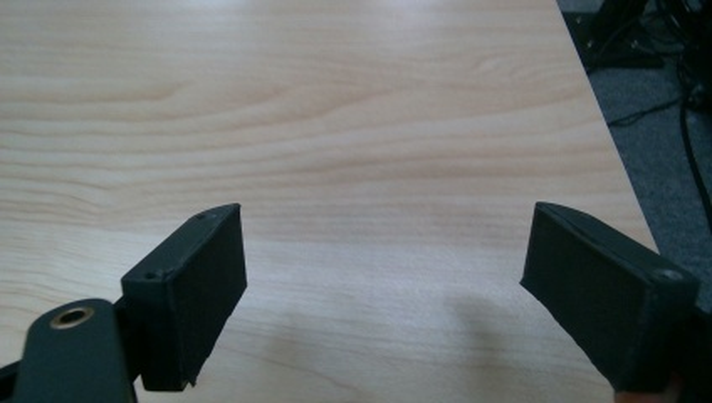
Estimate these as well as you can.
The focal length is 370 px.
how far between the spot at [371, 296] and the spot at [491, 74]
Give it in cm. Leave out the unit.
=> 13
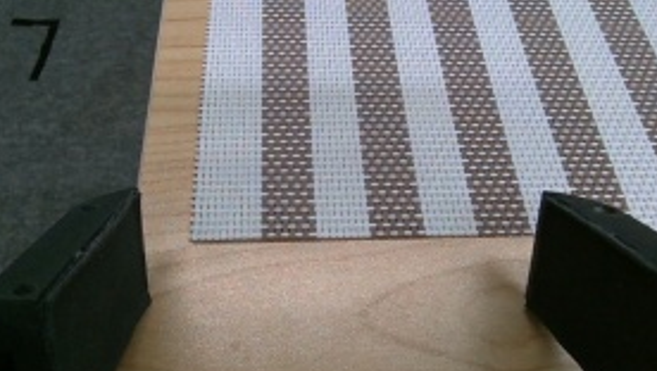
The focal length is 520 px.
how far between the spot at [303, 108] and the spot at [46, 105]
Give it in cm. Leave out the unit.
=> 95
